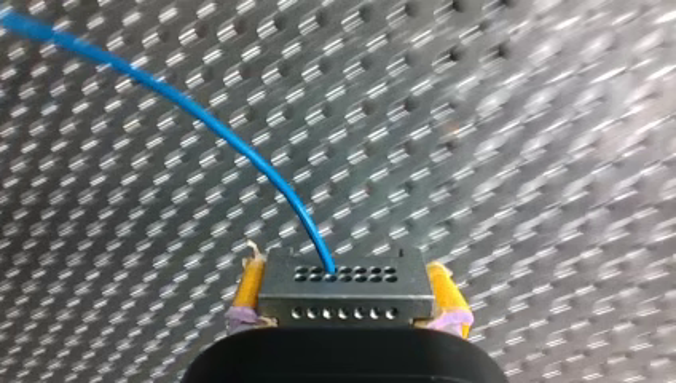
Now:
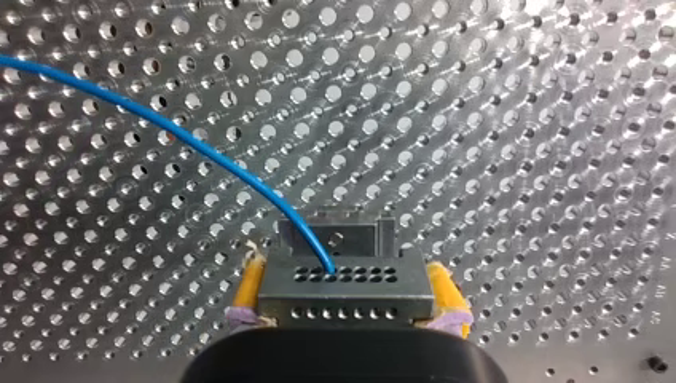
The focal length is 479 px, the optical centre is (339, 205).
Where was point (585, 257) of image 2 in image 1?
out of view
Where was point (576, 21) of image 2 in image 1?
out of view
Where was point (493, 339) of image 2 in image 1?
out of view
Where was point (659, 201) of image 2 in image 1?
out of view
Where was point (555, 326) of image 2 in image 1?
out of view
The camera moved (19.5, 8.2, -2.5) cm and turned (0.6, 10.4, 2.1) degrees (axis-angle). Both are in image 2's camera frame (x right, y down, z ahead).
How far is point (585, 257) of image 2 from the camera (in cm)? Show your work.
Match in image 1: out of view, so can't triangulate
Depth ~ 31.5 cm
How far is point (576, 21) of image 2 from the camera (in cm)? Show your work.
Match in image 1: out of view, so can't triangulate
Depth ~ 26.4 cm
